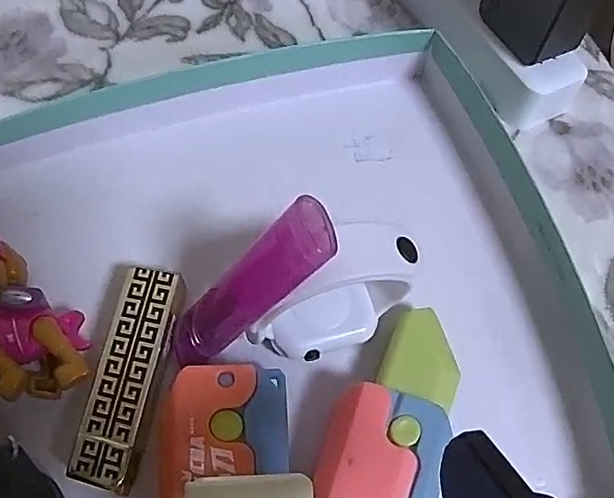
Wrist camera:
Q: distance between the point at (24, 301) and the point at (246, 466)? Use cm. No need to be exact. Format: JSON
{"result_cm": 9}

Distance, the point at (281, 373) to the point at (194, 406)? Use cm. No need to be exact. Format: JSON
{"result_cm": 3}

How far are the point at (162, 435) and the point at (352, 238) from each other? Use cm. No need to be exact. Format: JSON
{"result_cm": 9}

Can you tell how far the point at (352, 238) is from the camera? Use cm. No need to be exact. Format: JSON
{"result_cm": 17}

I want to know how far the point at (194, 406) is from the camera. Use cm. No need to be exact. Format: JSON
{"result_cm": 17}

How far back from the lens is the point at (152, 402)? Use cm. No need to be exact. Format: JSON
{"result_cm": 18}

